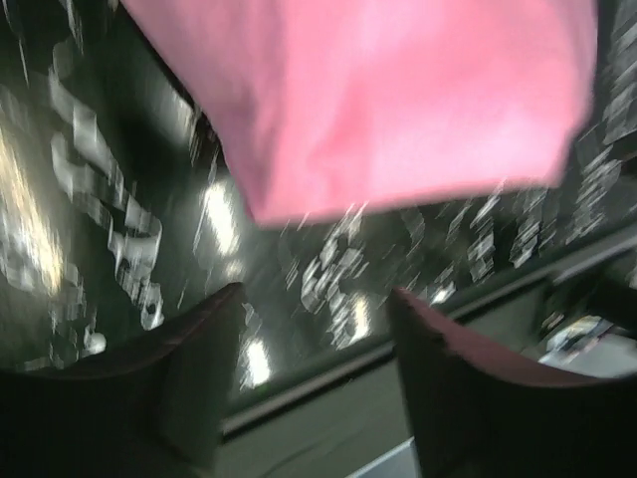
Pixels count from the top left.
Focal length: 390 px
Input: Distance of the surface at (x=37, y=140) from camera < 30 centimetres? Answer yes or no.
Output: Yes
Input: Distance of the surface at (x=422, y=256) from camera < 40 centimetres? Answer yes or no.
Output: Yes
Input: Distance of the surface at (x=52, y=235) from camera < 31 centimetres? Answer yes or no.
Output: Yes
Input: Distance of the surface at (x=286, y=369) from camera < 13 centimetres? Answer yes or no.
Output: No
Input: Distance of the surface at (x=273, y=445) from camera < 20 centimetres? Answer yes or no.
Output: No
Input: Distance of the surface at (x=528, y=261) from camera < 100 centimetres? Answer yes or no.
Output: Yes
